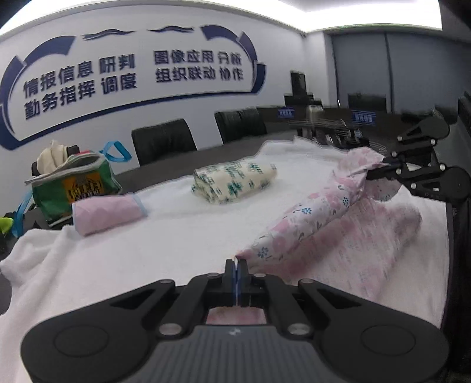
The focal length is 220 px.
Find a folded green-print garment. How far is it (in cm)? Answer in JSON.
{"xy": [235, 182], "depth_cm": 47.2}
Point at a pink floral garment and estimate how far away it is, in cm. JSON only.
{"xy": [312, 218], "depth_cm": 19.7}
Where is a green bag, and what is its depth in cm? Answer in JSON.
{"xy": [79, 182], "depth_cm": 50.8}
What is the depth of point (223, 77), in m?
2.691
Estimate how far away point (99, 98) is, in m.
1.828
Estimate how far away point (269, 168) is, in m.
0.519
